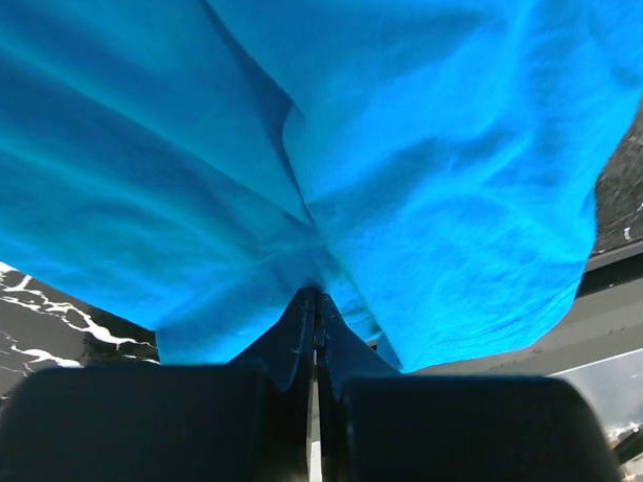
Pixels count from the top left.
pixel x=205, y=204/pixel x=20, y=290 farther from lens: pixel x=20, y=290
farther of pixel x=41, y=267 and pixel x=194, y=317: pixel x=194, y=317
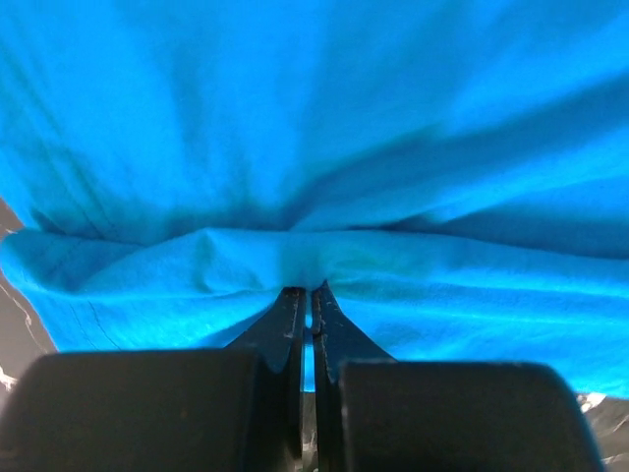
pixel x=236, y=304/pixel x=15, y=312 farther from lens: pixel x=15, y=312
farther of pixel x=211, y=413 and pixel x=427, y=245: pixel x=427, y=245
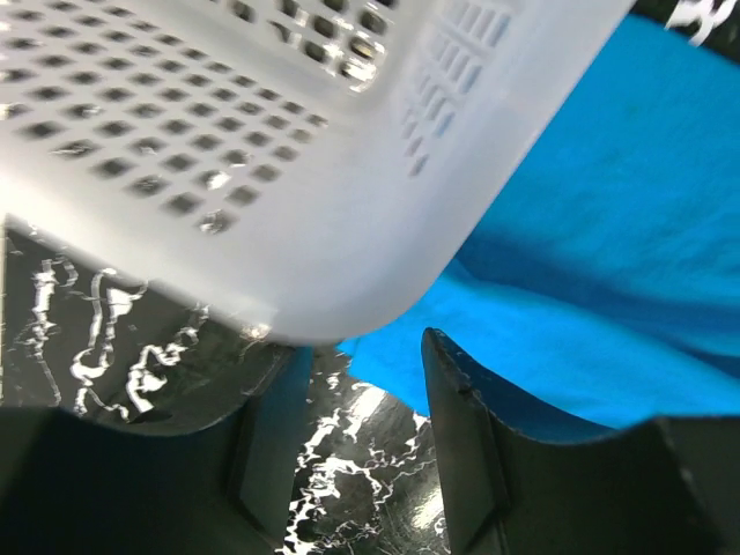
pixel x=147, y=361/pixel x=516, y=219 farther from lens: pixel x=147, y=361
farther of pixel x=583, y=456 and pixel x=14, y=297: pixel x=14, y=297
